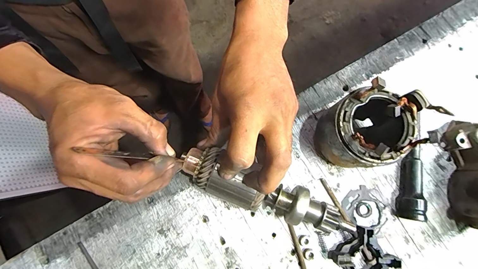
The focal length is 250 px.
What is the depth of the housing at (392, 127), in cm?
25.6
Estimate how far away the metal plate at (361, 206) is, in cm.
28.9
